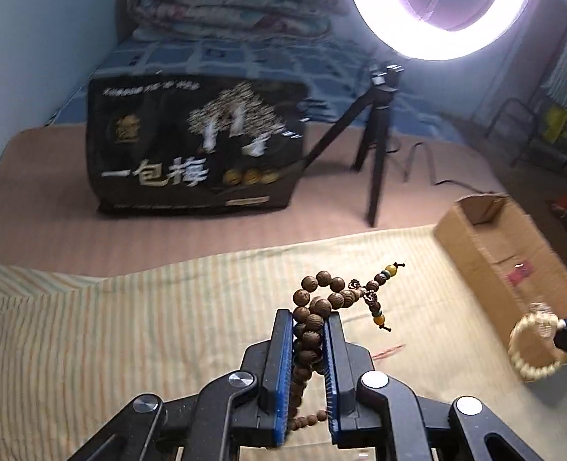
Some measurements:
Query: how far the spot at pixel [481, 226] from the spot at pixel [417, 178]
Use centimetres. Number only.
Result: 14.0
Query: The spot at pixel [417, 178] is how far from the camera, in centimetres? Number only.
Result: 49.7
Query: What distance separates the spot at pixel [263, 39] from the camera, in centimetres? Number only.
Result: 92.0
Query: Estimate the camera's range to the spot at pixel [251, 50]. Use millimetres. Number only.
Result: 843
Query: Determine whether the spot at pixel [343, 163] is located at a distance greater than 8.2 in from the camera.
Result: yep
